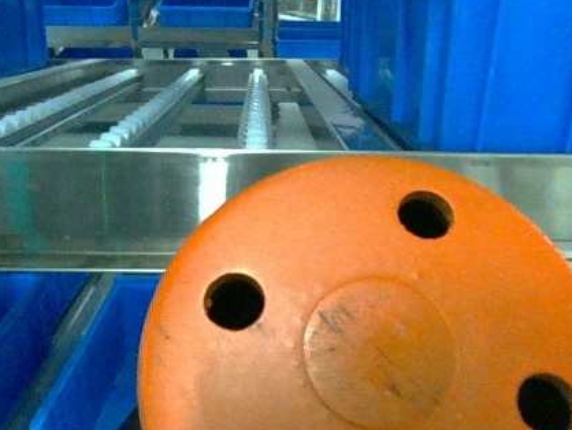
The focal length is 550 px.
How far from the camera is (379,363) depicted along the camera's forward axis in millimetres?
69

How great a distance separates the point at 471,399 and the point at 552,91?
38.5 cm

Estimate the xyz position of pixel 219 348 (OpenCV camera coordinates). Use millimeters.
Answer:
(-9, 18, 71)

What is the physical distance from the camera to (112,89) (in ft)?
3.29

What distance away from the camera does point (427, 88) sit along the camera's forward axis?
0.42 meters

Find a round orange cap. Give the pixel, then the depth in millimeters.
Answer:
(379, 367), 69 millimeters

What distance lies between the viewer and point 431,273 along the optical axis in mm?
75

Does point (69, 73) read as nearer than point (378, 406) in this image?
No

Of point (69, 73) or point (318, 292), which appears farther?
point (69, 73)

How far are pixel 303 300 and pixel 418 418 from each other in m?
0.02

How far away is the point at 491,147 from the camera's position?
1.356ft

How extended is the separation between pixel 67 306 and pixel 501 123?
3.430ft

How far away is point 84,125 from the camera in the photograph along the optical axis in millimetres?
848

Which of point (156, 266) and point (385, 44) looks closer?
point (156, 266)

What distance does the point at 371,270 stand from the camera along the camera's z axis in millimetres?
74

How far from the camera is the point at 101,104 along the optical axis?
0.94 metres

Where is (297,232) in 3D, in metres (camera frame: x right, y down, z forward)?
(0.002, 0.003, 0.078)

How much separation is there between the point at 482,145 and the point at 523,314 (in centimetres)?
36.3
